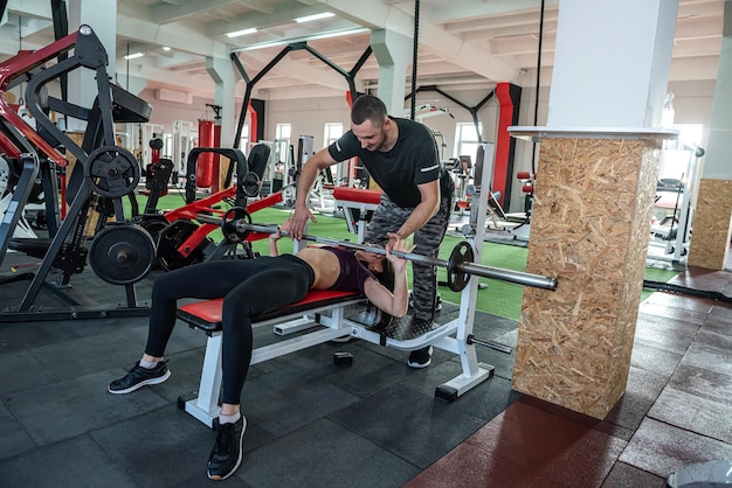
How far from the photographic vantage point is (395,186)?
97.6 inches

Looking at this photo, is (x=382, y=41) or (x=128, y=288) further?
(x=382, y=41)

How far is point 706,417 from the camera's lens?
84.3 inches

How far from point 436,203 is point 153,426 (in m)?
1.43

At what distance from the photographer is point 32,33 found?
920 cm

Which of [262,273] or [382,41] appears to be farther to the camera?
[382,41]

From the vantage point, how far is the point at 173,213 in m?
3.68

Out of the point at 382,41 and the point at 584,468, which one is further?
the point at 382,41

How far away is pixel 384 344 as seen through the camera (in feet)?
7.29

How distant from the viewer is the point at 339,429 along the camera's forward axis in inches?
72.7

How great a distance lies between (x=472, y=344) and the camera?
231 cm

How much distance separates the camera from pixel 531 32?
27.0ft

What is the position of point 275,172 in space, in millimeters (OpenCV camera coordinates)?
(-1890, -1499, 10711)

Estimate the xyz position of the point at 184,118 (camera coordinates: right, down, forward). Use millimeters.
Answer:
(-6244, -4317, 17641)

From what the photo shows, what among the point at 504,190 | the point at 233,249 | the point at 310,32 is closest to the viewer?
the point at 233,249

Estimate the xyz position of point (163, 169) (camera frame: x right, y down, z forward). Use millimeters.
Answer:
(-1628, -596, 4121)

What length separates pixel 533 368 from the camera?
2189mm

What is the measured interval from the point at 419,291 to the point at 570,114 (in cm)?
115

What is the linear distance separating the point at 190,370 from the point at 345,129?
13634 millimetres

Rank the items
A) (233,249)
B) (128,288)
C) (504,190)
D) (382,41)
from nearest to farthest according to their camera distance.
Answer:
(128,288), (233,249), (382,41), (504,190)

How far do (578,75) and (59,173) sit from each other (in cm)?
470

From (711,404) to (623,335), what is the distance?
2.02ft

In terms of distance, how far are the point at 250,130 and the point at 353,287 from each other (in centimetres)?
1448
